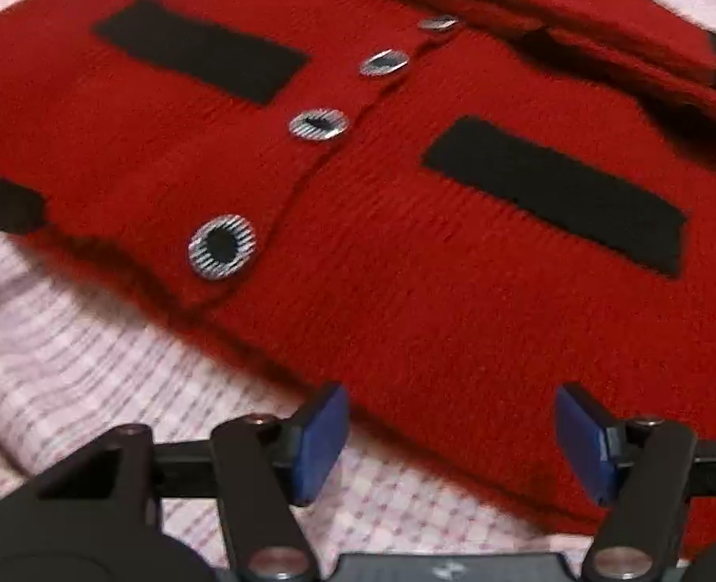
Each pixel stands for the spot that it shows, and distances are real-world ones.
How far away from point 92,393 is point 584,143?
0.24 metres

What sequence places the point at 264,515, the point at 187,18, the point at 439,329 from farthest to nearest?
the point at 187,18 > the point at 439,329 > the point at 264,515

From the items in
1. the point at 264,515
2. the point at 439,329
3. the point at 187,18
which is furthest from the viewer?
the point at 187,18

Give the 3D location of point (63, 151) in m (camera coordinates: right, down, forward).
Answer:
(-0.133, -0.059, 0.233)

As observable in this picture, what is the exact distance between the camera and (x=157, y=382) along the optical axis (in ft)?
0.63

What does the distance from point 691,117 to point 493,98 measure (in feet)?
0.41

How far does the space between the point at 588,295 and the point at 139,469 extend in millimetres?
175

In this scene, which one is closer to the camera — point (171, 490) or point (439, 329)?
point (171, 490)

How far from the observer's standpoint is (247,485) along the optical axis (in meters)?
0.08

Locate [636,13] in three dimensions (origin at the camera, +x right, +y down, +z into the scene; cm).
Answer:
(19.4, -19.9, 35.2)

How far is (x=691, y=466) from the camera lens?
0.08 metres

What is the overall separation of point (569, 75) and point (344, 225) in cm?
18.4

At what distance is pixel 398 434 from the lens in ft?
0.59

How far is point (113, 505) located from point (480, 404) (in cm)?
13.1

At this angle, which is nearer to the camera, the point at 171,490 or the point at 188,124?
the point at 171,490

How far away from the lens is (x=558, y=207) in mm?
234

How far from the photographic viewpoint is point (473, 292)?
0.20 m

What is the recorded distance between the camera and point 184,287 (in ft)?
0.64

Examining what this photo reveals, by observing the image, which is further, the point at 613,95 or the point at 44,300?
the point at 613,95

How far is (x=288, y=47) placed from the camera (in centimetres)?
28.9

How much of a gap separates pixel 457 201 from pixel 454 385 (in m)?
0.08

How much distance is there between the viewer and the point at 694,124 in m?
0.29

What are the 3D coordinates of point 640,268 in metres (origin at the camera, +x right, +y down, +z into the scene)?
(0.113, -0.008, 0.218)
